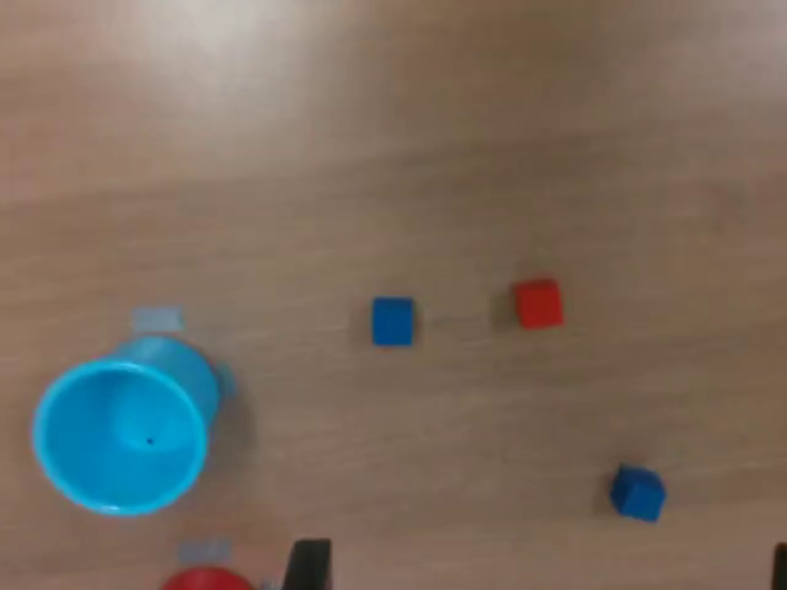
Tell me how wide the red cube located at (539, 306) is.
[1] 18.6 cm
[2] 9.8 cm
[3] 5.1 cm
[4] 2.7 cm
4

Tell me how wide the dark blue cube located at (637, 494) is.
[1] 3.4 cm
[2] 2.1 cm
1

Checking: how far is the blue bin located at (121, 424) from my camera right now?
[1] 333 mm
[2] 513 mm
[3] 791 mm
2

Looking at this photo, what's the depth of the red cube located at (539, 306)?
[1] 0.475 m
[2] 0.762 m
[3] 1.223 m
1

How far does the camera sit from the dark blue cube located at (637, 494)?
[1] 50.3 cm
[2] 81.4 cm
1

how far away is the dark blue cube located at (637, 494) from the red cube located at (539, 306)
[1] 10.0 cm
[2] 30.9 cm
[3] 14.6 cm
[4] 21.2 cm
3

